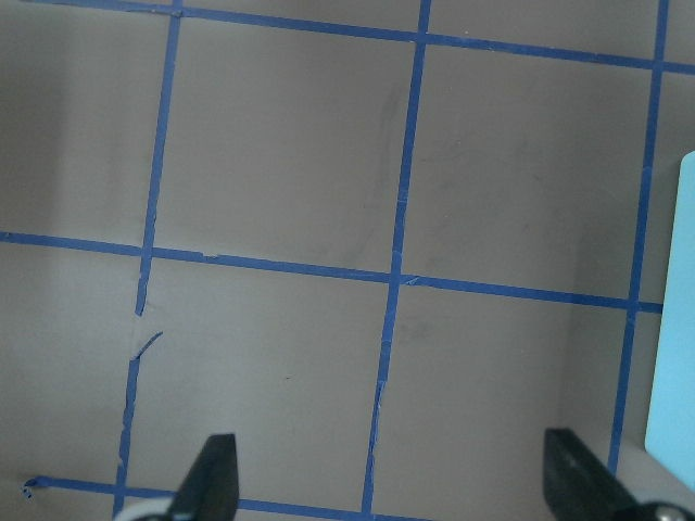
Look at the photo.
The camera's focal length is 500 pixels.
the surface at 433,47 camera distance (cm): 49.4
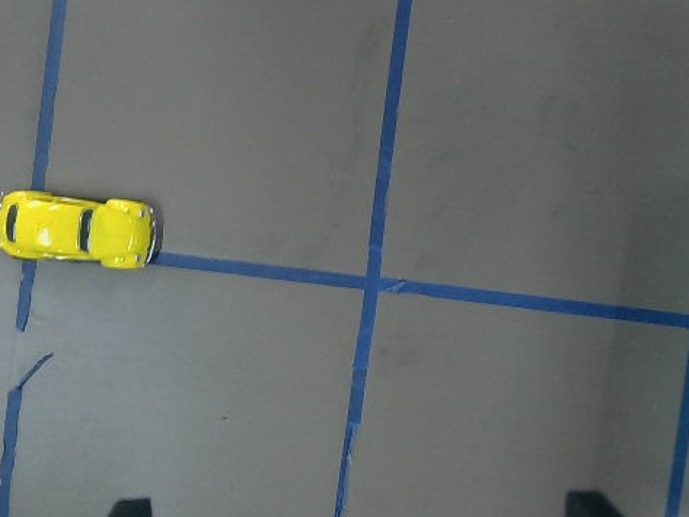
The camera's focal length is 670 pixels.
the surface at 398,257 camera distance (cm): 48.6
